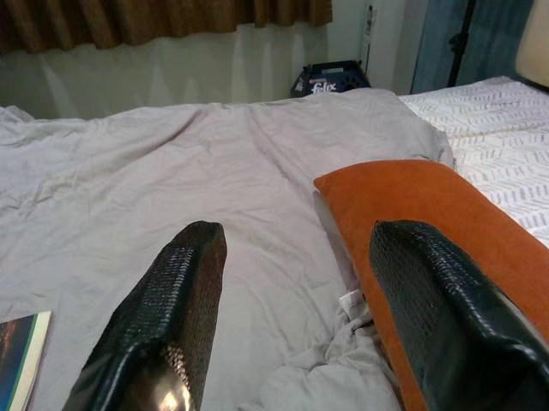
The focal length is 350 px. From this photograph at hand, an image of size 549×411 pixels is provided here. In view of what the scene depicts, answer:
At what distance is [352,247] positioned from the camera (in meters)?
0.440

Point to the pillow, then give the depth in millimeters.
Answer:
(428, 214), 411 millimeters

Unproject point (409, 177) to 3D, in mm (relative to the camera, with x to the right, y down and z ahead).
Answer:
(194, -40, 492)

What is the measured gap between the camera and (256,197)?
0.666m

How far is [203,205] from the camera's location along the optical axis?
25.94 inches

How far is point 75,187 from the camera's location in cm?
72.0

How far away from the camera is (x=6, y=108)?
3.321 feet

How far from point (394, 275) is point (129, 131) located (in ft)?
3.084

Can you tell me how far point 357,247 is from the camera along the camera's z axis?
42.7cm

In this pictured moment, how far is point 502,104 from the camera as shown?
3.182 ft

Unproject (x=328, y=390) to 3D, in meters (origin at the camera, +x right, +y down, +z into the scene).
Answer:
(0.048, 0.165, 0.304)

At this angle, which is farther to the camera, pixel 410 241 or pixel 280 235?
pixel 280 235

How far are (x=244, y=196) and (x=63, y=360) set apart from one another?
0.383 metres

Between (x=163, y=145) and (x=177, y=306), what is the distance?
0.856 m

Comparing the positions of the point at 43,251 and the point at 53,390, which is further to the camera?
the point at 43,251

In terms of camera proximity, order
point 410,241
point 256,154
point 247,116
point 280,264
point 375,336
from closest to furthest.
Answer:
point 410,241, point 375,336, point 280,264, point 256,154, point 247,116

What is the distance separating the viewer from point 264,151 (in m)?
0.811

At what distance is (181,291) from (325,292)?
1.385 ft
